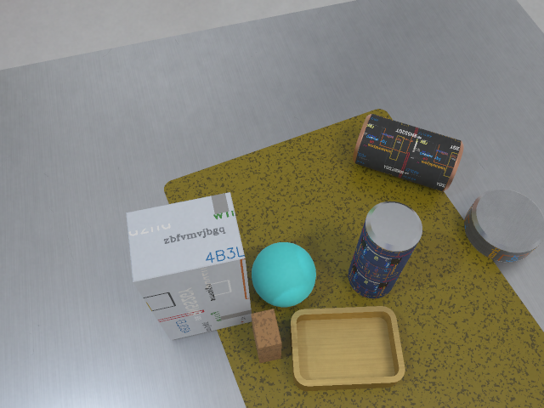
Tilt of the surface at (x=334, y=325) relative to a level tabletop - 0°
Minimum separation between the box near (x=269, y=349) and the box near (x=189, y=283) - 1cm
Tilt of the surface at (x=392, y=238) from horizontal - 0°
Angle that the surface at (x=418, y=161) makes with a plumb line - 41°
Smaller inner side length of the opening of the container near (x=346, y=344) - 7cm
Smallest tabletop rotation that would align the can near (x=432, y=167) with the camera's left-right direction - 22°
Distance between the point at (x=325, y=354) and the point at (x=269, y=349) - 7cm
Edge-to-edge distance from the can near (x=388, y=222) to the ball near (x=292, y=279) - 4cm
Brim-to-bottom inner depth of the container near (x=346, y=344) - 2cm
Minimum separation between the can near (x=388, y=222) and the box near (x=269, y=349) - 10cm
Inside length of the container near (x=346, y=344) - 10cm
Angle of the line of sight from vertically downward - 30°
